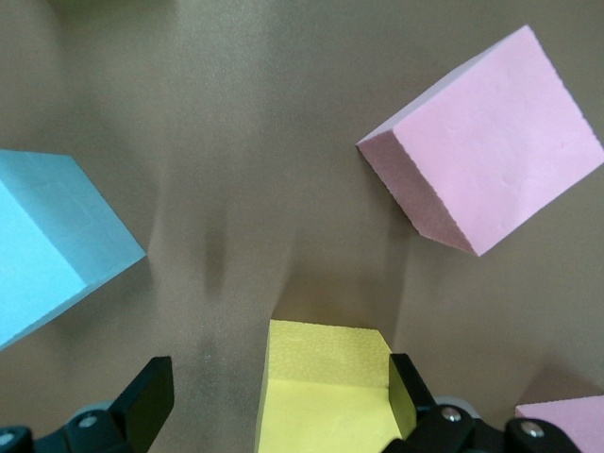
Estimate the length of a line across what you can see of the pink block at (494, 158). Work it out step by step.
Real size ≈ 5.9 cm
Opposite edges: (443, 87), (534, 214)
Size in the image = sqrt((534 - 443)^2 + (214 - 87)^2) = 156 px
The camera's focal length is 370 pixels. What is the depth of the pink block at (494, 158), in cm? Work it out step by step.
Depth = focal length * real size / size in the image = 370 * 5.9 / 156 = 14.0 cm
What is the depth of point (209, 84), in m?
0.178
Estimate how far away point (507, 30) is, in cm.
18.3
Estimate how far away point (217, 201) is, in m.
0.186
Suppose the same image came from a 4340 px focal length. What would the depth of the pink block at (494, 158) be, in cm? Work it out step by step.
Depth = focal length * real size / size in the image = 4340 * 5.9 / 156 = 164.1 cm
